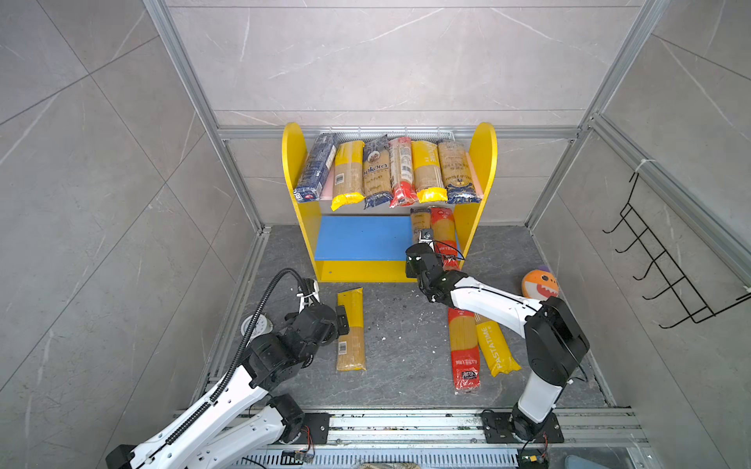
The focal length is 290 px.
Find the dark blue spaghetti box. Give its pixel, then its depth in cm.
(315, 162), 75.1 cm
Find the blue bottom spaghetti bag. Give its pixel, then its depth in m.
(460, 187), 0.701 m
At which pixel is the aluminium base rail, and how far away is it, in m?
(441, 433), 0.743 m
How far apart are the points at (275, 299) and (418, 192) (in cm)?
64.2
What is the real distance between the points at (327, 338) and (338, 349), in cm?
35.6
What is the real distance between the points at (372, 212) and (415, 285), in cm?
38.4
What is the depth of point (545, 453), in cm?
71.7
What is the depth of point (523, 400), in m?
0.634
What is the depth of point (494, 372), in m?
0.833
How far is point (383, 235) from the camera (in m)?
0.984
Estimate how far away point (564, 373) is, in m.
0.466
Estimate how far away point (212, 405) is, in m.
0.433
